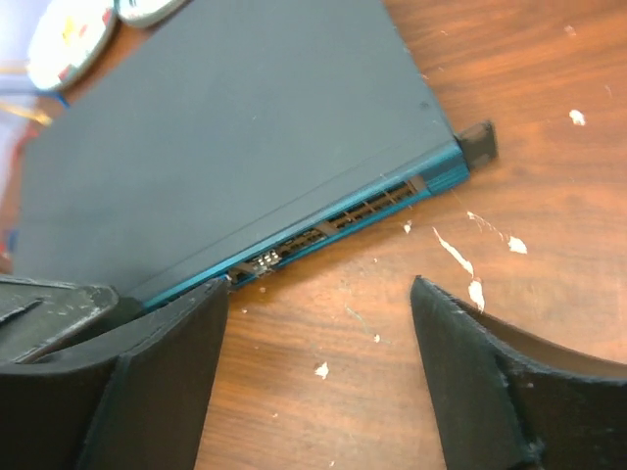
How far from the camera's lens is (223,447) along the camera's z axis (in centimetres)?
26.8

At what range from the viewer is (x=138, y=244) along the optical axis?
0.308 metres

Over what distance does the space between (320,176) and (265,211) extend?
0.145 ft

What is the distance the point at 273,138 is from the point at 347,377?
0.545 ft

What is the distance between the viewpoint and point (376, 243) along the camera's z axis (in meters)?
0.256

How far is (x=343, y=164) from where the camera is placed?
0.234 m

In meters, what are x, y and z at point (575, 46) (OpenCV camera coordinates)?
(0.153, -0.117, 0.229)

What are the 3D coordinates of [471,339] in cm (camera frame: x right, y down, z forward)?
(3.5, 2.3, 9.0)

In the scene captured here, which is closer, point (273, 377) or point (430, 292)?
point (430, 292)

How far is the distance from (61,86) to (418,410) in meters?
0.629

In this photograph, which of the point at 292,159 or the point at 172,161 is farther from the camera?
the point at 172,161

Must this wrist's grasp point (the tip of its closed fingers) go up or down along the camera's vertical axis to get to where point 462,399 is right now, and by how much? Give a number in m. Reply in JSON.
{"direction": "down", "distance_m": 0.022}

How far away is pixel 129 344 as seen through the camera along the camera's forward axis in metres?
0.084

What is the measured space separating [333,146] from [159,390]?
184mm

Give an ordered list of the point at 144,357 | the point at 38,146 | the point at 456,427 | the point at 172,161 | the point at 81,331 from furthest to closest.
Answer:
1. the point at 38,146
2. the point at 172,161
3. the point at 81,331
4. the point at 456,427
5. the point at 144,357

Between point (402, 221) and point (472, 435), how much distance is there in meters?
0.172

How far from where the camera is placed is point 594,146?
0.687ft

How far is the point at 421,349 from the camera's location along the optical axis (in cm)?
13.7

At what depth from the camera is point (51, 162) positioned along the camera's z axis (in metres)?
0.422

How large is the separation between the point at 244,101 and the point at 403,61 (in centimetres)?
12.4

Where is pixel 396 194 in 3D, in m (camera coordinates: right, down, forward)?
(0.044, -0.028, 0.229)

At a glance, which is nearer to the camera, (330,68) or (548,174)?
(548,174)

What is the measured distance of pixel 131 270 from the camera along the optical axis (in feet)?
0.994

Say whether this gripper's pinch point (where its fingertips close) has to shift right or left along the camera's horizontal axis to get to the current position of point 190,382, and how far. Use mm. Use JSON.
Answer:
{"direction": "left", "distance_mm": 36}

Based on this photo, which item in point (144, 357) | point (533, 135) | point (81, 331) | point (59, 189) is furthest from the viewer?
point (59, 189)

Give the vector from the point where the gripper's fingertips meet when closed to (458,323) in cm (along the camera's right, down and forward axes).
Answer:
(3.7, 0.3, -5.0)

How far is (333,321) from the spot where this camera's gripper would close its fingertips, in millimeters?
112
